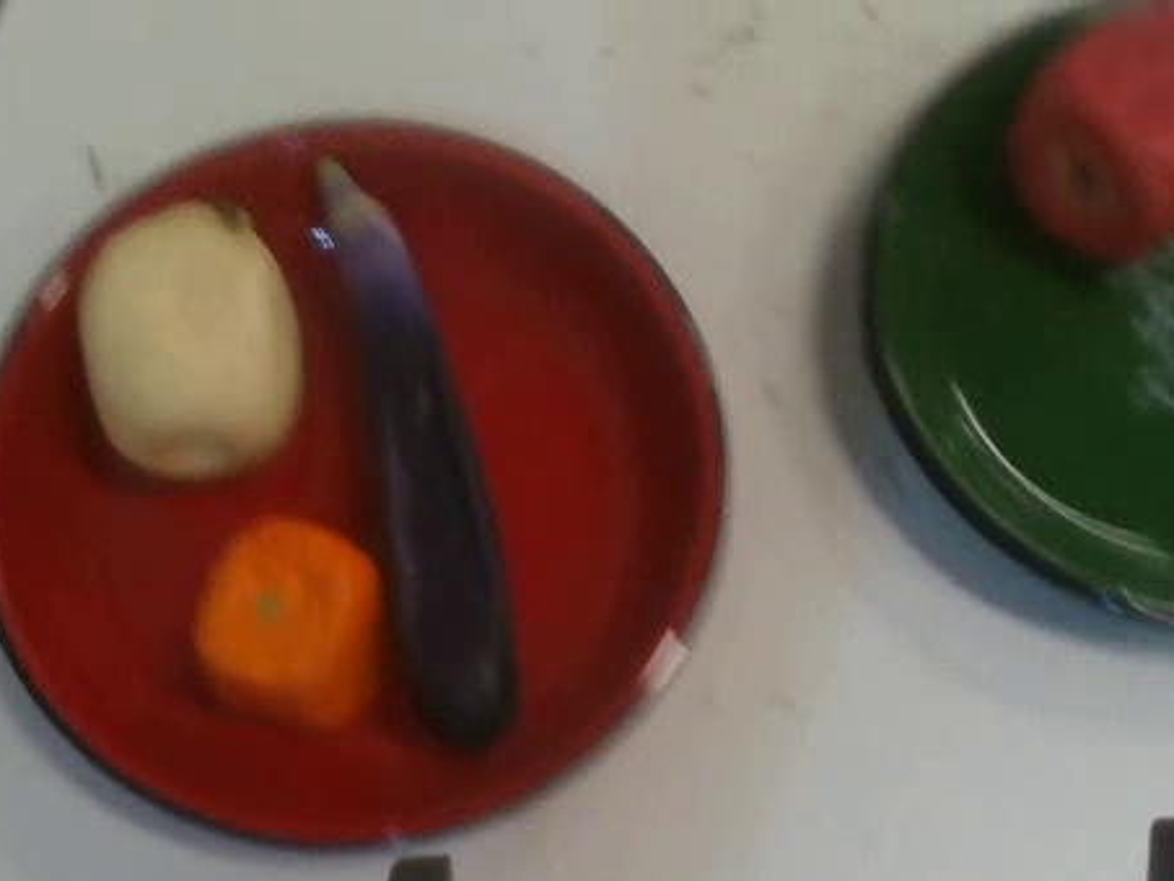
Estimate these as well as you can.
At what distance from the camera does the red plate appear?
A) 0.537 metres B) 0.962 metres
A)
How much jaw opening does the orange carrot chunk require?
A) 0.214 metres B) 0.056 metres C) 0.418 metres D) 0.110 metres
B)
Guess how far the pale potato is from the lens.
A) 0.484 metres B) 0.103 metres C) 0.172 metres D) 0.289 metres
A)
